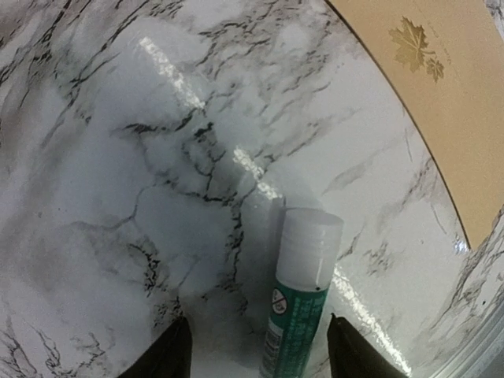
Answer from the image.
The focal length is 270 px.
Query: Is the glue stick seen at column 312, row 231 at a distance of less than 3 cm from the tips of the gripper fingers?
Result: Nope
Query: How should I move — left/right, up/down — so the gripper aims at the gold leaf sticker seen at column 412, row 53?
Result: Right by 6.6 cm; up by 10.5 cm
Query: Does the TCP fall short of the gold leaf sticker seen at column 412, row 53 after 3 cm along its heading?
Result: Yep
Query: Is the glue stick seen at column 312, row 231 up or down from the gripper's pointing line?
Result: Up
